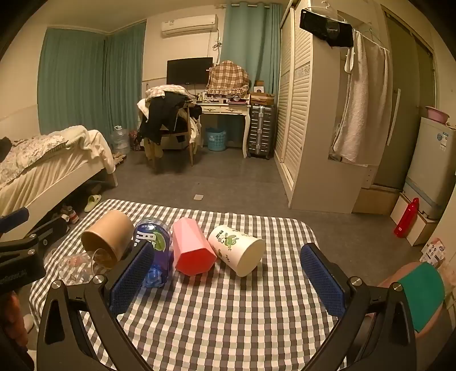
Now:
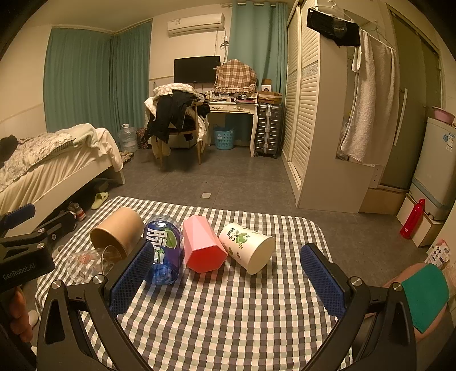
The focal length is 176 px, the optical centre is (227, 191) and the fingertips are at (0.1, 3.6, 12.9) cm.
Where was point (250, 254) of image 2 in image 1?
[238, 256]
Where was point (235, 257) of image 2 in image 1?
[225, 260]
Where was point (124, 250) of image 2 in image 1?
[114, 253]
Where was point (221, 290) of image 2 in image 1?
[211, 293]
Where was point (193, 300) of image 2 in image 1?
[183, 302]
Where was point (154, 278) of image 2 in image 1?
[145, 281]
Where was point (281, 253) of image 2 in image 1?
[271, 255]
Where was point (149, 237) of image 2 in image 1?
[138, 239]
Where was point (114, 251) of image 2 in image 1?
[105, 254]
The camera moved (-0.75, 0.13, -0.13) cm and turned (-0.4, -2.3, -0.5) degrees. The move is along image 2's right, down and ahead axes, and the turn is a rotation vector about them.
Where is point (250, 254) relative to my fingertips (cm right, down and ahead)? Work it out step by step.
In image 1: (238, 256)
Lens distortion: small
Corrected for the turn = (238, 256) rotated by (0.4, 2.3, 0.5) degrees = (245, 255)
Shift in x = 245 − 250 = -5 px, too small to triangulate
Depth ≈ 24.2 cm
Right of the camera ≈ 3.2 cm
Down from the camera ≈ 9.1 cm
From the fingertips = (right, down, depth) − fingertips = (3.2, 9.1, 24.2) − (0.1, 3.6, 12.9) = (3.1, 5.5, 11.3) cm
Is that point where the fingertips would close? no
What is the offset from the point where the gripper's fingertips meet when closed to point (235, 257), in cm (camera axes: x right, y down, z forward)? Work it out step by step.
In image 1: (225, 260)
Lens distortion: small
Corrected for the turn = (225, 260) rotated by (0.4, 2.3, 0.5) degrees = (231, 259)
Shift in x = 231 − 235 = -4 px, too small to triangulate
Depth ≈ 26.4 cm
Right of the camera ≈ 1.3 cm
Down from the camera ≈ 10.5 cm
From the fingertips = (right, down, depth) − fingertips = (1.3, 10.5, 26.4) − (0.1, 3.6, 12.9) = (1.2, 6.9, 13.5) cm
Is that point where the fingertips would close? no
